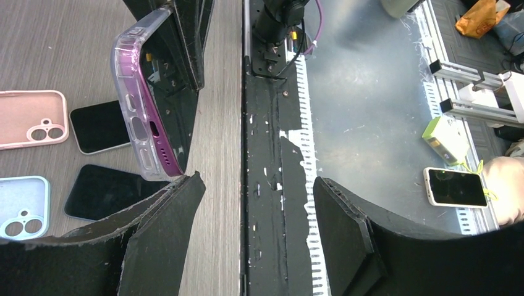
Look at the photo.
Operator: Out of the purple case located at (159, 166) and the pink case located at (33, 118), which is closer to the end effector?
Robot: purple case
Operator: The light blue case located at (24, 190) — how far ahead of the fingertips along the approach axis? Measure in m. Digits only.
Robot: 0.086
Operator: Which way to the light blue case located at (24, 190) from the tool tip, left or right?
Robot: left
